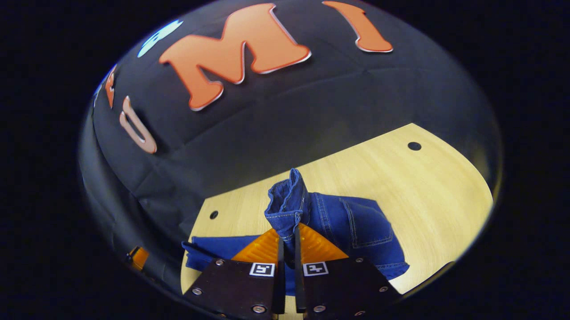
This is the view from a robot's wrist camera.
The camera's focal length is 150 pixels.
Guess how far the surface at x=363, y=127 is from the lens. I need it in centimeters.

Somewhere near 44.2 centimeters.

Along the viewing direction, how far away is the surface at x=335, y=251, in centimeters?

About 8.1 centimeters.

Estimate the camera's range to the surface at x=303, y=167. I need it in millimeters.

It's about 551 millimeters away.

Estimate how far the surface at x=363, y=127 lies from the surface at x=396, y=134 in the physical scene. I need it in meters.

About 0.201 meters.

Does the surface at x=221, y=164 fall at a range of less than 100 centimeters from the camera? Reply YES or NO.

YES.

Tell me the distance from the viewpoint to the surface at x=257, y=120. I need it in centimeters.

Estimated at 38.6 centimeters.

